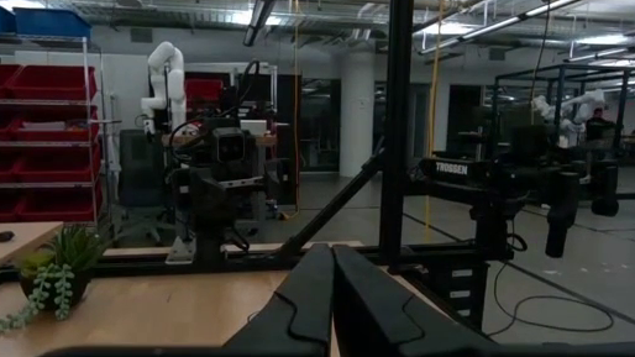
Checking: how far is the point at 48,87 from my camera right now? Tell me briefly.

Estimated at 2.86 meters.

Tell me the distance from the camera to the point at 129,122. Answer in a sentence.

I'd say 3.46 meters.

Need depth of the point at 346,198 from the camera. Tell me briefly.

About 0.81 meters.

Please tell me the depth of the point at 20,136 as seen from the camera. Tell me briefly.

About 2.79 meters.

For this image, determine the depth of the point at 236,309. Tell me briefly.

Depth: 0.59 meters.

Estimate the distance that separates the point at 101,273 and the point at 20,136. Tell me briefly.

About 2.80 meters.

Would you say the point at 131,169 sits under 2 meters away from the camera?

No

